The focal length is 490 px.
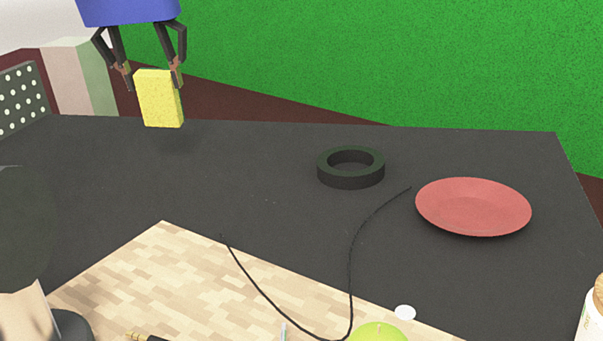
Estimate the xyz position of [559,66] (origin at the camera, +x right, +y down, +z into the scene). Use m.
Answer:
(1.212, -0.489, 2.316)

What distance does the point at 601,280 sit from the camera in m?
0.41

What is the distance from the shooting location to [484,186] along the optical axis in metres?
0.71

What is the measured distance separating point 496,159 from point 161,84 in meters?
0.55

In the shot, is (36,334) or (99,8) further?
(99,8)

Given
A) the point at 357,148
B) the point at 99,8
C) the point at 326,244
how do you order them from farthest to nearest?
the point at 357,148
the point at 99,8
the point at 326,244

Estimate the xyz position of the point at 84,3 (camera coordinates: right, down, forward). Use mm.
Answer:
(-303, -234, 691)

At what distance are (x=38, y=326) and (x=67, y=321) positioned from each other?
0.211 ft

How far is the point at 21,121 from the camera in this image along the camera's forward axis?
107.6cm

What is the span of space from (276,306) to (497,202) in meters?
0.35

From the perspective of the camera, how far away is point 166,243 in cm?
66.1

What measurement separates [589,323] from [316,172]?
47.1 centimetres

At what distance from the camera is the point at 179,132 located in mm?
1000

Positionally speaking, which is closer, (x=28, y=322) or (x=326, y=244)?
(x=28, y=322)

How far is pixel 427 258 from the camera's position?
0.60 meters

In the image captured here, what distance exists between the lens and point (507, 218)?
65.2cm

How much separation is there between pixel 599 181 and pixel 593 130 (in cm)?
25.0

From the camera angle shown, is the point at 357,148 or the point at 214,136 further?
the point at 214,136

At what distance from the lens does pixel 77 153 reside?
3.096 feet

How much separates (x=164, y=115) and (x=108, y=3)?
0.19 m

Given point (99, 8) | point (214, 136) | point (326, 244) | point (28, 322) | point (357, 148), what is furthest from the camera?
point (214, 136)

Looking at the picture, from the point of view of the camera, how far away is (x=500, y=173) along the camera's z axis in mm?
770

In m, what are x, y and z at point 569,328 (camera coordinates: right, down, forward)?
(0.267, 0.158, 0.492)
